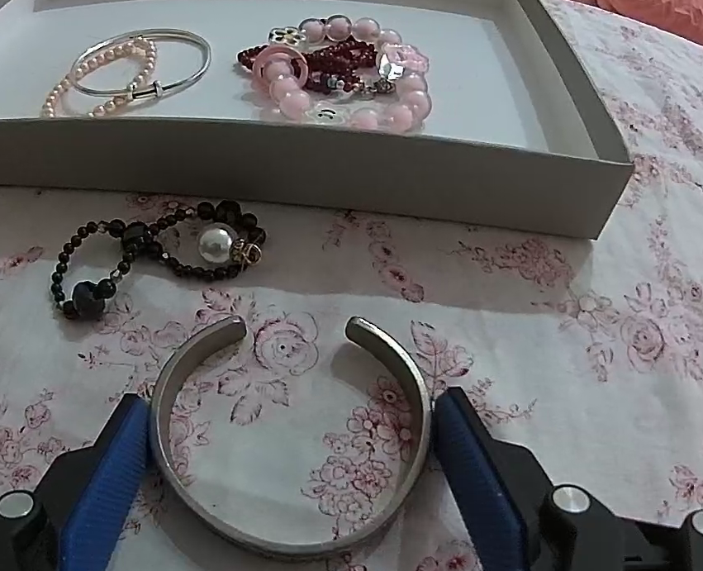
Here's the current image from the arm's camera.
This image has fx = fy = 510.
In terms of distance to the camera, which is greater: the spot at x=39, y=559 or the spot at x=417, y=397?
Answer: the spot at x=417, y=397
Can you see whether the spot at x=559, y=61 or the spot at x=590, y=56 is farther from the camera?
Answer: the spot at x=590, y=56
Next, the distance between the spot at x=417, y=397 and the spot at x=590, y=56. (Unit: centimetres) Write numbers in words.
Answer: twenty-five centimetres
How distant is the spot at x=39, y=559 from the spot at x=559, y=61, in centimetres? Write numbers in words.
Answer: twenty-five centimetres
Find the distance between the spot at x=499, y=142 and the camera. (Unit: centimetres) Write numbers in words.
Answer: twenty centimetres
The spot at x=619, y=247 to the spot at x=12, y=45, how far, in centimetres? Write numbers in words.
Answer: thirty-four centimetres
